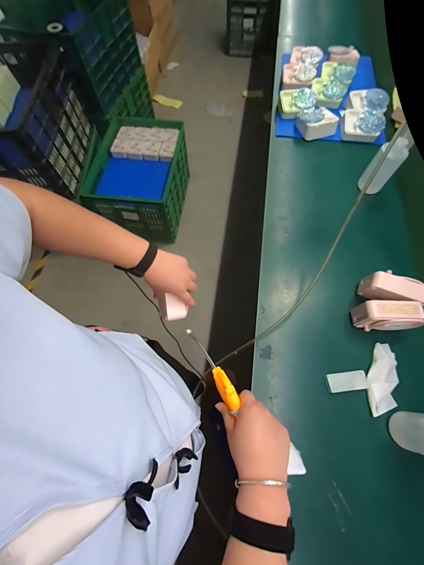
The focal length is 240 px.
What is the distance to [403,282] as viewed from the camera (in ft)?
1.873

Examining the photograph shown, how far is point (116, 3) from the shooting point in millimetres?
1284

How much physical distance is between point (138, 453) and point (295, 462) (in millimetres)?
275

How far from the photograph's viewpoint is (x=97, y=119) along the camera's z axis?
1.426 m

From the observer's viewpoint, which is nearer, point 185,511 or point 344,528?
point 185,511

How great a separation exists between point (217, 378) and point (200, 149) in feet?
6.336

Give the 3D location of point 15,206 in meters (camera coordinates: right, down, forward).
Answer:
(-0.250, -0.096, 0.307)

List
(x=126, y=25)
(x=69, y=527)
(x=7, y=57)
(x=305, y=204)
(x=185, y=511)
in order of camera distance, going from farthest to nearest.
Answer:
1. (x=126, y=25)
2. (x=7, y=57)
3. (x=305, y=204)
4. (x=185, y=511)
5. (x=69, y=527)

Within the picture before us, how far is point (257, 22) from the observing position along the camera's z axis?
1949 millimetres

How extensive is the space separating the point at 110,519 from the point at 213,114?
2383 mm

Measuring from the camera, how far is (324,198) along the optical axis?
79.5 cm

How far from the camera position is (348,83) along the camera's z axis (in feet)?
3.094

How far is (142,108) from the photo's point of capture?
1.720 m

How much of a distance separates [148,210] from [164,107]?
1308mm

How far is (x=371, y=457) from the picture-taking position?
0.524m

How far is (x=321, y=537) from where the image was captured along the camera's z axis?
1.570 ft

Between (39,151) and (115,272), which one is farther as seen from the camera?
(115,272)

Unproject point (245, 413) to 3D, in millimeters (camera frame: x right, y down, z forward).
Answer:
(48, 188, 345)

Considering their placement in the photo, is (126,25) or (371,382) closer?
(371,382)

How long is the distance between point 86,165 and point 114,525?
5.094ft

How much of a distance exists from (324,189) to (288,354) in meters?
0.564

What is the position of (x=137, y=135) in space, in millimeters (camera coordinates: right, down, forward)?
(-449, -884, 1453)

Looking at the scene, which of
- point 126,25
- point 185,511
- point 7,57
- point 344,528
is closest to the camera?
point 185,511
